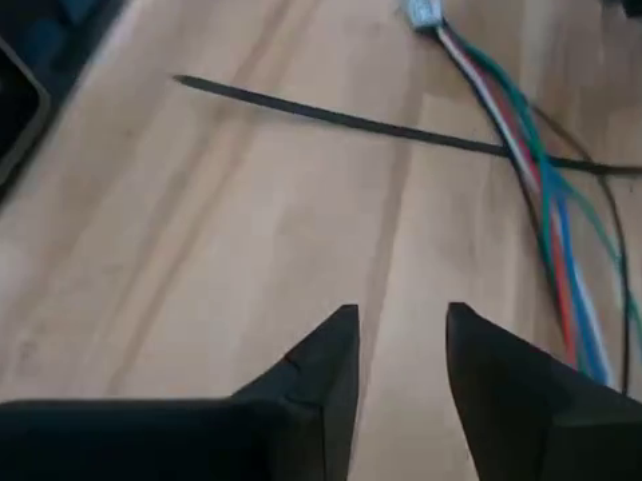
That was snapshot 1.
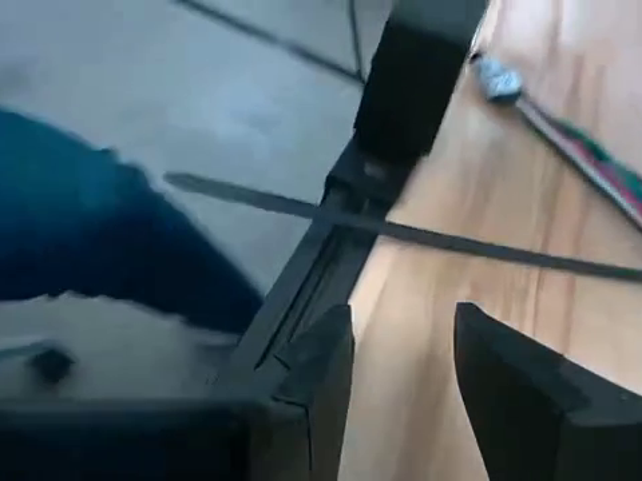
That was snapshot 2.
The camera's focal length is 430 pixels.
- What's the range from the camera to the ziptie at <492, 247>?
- 139 millimetres
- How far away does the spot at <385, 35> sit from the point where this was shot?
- 119 millimetres
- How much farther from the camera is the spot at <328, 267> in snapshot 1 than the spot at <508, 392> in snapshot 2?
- 87 millimetres
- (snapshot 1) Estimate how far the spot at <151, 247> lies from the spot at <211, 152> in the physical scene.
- 44 millimetres
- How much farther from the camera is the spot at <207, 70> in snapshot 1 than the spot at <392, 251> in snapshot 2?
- 61 millimetres
